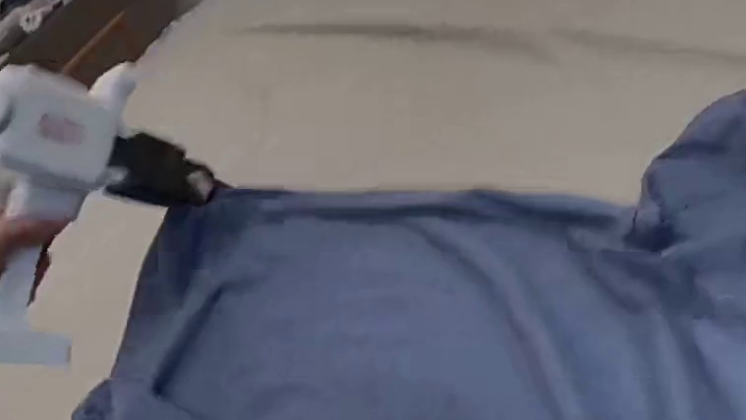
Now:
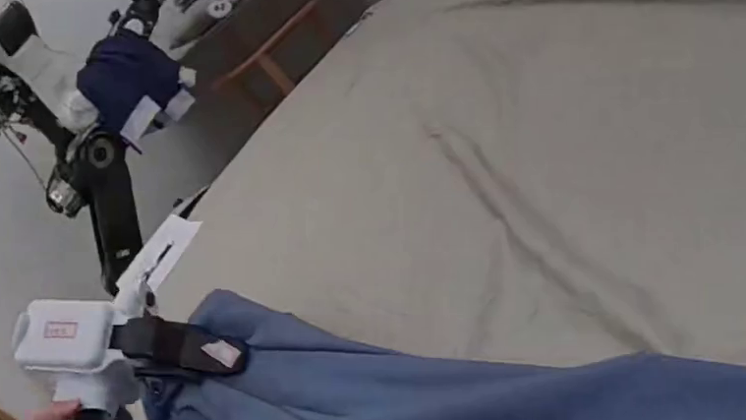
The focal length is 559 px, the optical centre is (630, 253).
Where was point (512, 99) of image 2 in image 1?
[255, 144]
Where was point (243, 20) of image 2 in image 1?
[50, 34]
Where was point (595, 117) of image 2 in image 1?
[318, 169]
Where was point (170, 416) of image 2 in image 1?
moved
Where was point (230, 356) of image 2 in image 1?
moved
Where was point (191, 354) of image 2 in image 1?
moved
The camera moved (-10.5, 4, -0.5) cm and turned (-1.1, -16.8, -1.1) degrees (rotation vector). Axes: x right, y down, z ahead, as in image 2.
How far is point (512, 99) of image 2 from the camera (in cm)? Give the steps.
In image 1: (255, 144)
Lens distortion: too large to triangulate
Estimated depth ≈ 61.1 cm
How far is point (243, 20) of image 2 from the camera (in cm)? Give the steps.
In image 1: (50, 34)
Lens distortion: too large to triangulate
Estimated depth ≈ 124.6 cm
